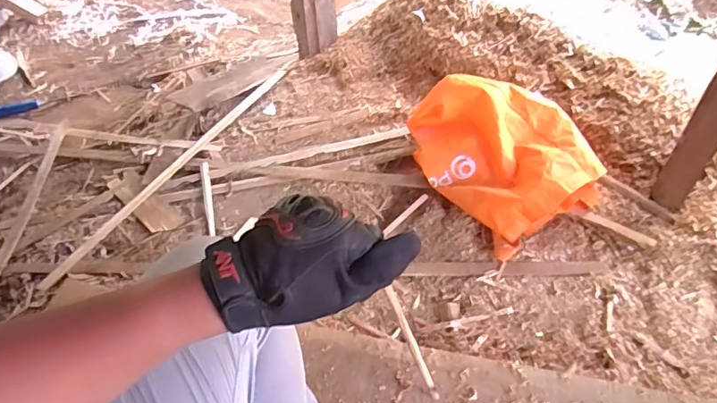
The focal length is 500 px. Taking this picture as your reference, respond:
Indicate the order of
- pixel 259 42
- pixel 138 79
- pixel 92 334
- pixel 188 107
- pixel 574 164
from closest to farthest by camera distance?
pixel 92 334 → pixel 574 164 → pixel 188 107 → pixel 138 79 → pixel 259 42

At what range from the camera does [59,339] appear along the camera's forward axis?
0.338 metres

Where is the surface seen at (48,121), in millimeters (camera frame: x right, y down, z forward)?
(-739, -190, 1181)

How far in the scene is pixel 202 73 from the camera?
4.147 ft

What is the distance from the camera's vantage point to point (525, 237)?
0.883m

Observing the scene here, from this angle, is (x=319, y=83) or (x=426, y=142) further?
(x=319, y=83)

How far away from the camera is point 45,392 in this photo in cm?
32.9

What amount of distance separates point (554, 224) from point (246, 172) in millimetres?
607

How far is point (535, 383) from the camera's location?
0.664 m

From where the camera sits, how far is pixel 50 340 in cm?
33.8

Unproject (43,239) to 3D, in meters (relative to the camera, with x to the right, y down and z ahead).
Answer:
(-0.593, 0.071, 0.932)

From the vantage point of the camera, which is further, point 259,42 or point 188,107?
point 259,42

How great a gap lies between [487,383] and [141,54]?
122.0cm

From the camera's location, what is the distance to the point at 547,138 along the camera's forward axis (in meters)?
0.915

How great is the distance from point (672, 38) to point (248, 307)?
7.984ft

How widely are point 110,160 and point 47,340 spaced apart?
2.703ft

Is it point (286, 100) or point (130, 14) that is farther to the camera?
point (130, 14)

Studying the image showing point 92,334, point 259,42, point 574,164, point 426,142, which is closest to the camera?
point 92,334

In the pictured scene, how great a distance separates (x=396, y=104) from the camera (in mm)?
1109

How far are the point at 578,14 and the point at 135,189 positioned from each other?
206.3cm

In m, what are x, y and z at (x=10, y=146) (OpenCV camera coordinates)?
(-0.800, -0.125, 1.138)

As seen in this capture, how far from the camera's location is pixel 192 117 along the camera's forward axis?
1.118 m

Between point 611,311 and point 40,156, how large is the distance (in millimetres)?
1182
